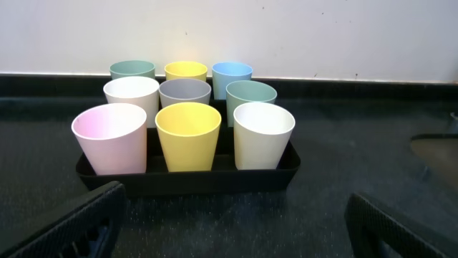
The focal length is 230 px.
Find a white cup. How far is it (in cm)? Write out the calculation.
Position in the image: (265, 124)
Edge pixels: (263, 103), (265, 169)
Size in pixels = sqrt((265 - 263)^2 + (169 - 103)^2) = 66 px
True size ≈ 8.5 cm
Depth = focal length * true size / size in pixels = 230 * 8.5 / 66 = 29.6 cm
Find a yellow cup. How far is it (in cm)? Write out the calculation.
Position in the image: (188, 120)
Edge pixels: (187, 102), (190, 171)
Size in pixels = sqrt((190 - 187)^2 + (171 - 102)^2) = 69 px
True size ≈ 8.4 cm
Depth = focal length * true size / size in pixels = 230 * 8.4 / 69 = 28.0 cm
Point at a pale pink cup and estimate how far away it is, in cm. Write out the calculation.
Position in the image: (109, 127)
Edge pixels: (109, 104), (109, 174)
Size in pixels = 174 - 104 = 70 px
True size ≈ 8.3 cm
Depth = focal length * true size / size in pixels = 230 * 8.3 / 70 = 27.3 cm
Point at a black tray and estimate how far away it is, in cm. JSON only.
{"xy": [222, 180], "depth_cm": 26.6}
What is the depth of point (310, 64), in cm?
49.7
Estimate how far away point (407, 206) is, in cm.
28.9
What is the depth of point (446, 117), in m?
0.513
